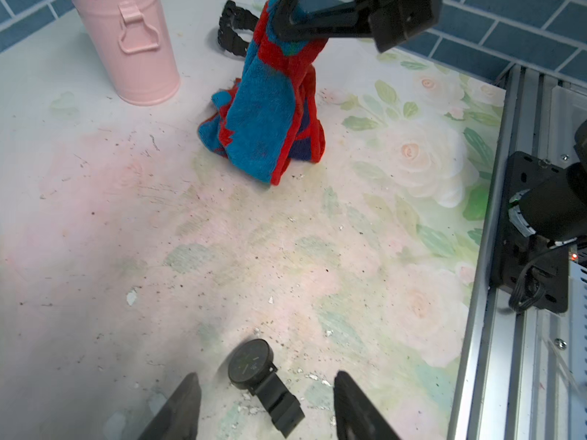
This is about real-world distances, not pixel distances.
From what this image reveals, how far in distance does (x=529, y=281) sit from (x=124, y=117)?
0.51m

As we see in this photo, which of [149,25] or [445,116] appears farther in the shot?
[445,116]

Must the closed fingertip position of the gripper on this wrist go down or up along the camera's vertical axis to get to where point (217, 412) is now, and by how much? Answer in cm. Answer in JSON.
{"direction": "down", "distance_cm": 9.4}

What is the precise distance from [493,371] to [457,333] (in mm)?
40

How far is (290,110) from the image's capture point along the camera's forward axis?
229mm

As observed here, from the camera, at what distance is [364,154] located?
349 mm

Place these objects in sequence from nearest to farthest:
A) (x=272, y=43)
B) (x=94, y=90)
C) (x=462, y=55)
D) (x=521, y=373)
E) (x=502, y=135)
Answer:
(x=272, y=43), (x=521, y=373), (x=94, y=90), (x=502, y=135), (x=462, y=55)

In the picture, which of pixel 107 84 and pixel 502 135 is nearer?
pixel 107 84

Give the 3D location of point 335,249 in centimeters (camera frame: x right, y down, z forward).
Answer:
(4.5, 3.2, 27.7)

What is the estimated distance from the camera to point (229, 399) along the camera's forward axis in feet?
0.64

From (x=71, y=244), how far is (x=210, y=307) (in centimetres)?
15.8

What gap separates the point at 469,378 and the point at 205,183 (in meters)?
0.33

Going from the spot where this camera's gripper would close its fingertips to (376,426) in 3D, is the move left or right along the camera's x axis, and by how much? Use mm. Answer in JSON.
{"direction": "right", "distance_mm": 32}

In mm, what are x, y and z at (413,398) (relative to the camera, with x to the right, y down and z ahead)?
(106, 149, 224)

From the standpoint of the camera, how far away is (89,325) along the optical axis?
200mm

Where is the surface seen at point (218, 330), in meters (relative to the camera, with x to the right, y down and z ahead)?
(-0.071, 0.097, 0.219)

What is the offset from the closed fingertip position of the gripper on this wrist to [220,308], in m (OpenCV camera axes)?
(-0.061, 0.024, 0.137)

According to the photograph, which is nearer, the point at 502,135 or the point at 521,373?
the point at 521,373

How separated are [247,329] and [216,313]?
3.3cm

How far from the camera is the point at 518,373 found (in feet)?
0.82

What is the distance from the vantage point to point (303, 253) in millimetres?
269

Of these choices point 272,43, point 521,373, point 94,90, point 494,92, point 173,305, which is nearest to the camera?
point 272,43

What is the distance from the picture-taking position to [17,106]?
296 millimetres

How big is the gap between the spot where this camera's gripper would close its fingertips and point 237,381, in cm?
11.1

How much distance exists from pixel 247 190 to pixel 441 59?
464 mm

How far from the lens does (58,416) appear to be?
0.17m

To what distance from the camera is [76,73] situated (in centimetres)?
33.8
